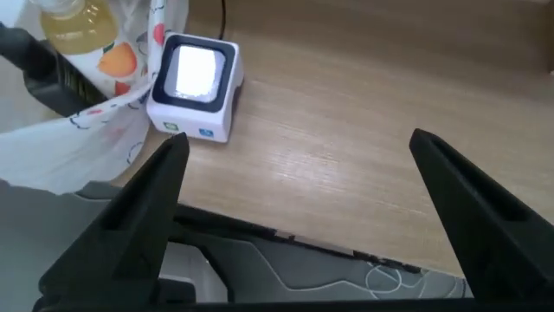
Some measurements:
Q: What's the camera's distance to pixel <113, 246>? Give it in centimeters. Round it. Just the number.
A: 7
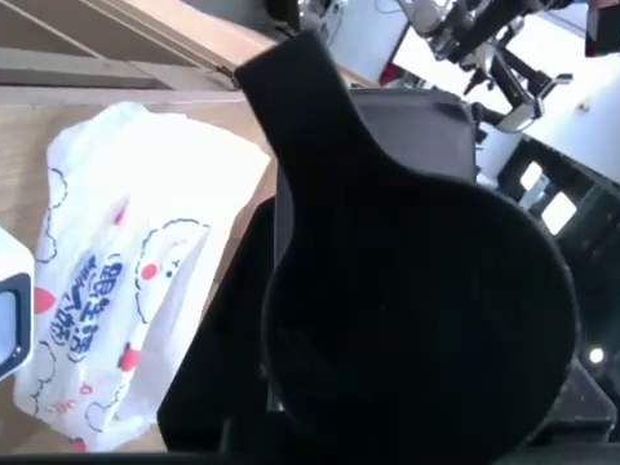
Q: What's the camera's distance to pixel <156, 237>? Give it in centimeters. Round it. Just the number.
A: 35
